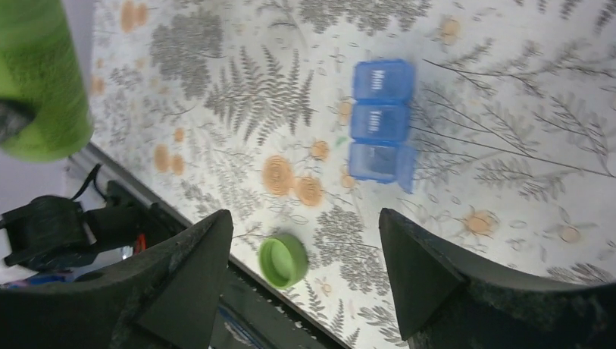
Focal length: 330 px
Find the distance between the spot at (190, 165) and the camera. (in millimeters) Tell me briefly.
Its depth is about 413 mm.
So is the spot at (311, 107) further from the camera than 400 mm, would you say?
nope
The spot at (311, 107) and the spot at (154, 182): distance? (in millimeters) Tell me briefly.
Around 291 mm.
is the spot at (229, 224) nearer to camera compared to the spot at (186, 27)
yep
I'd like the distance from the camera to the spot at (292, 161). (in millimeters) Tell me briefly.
Roughly 314 mm.
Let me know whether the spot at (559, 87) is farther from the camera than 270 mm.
nope
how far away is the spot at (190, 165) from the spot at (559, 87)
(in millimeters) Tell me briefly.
Best guess: 372 mm.
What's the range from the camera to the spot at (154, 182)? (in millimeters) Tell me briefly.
Estimated at 469 mm.
